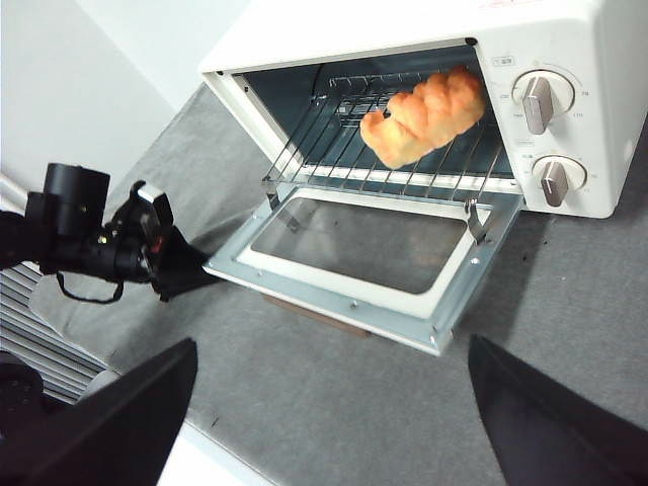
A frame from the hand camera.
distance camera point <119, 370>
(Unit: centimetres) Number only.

56.6

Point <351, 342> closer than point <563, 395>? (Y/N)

N

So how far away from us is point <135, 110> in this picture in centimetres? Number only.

149.6

